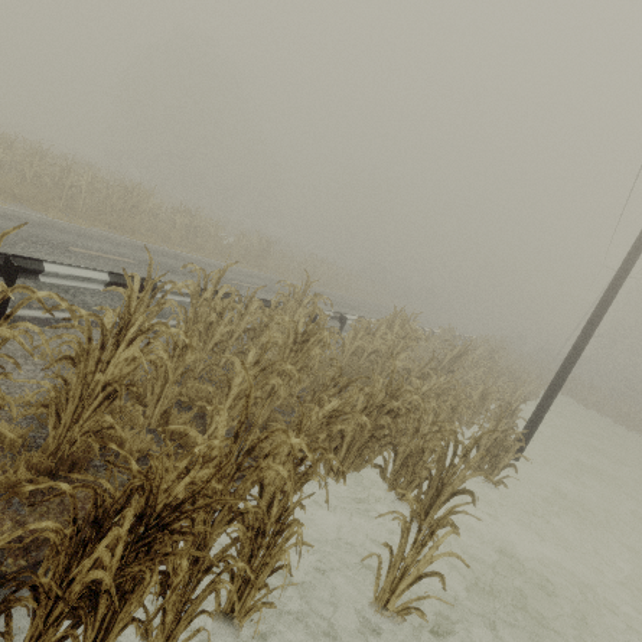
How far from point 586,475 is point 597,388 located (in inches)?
839

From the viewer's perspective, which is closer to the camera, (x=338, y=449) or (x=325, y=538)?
(x=325, y=538)

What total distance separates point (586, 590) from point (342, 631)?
17.1 ft

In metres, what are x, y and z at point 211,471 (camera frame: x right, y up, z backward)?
(-0.78, -1.07, -3.26)

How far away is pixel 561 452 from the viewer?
17.7 m

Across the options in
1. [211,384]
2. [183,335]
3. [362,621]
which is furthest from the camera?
[211,384]

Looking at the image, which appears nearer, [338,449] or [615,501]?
[338,449]

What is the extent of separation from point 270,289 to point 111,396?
1426 centimetres

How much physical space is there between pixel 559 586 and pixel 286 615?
5087mm

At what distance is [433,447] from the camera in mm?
6358

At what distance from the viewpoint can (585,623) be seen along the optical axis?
631 cm

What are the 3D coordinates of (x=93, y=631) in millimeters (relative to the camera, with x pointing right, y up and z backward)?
(-1368, -1864, -2716)

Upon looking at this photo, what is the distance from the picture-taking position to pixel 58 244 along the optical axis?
1032 centimetres

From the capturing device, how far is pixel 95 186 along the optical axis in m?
18.4

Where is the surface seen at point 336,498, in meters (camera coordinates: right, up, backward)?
(0.23, -2.55, -6.55)

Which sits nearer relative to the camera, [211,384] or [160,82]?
[211,384]

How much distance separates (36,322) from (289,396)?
3649 millimetres

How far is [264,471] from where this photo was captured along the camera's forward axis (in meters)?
3.52

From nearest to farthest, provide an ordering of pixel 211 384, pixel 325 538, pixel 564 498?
pixel 325 538 → pixel 211 384 → pixel 564 498

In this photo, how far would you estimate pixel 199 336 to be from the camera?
267 inches

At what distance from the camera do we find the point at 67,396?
3.68 m

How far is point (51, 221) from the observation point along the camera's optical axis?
42.3 ft
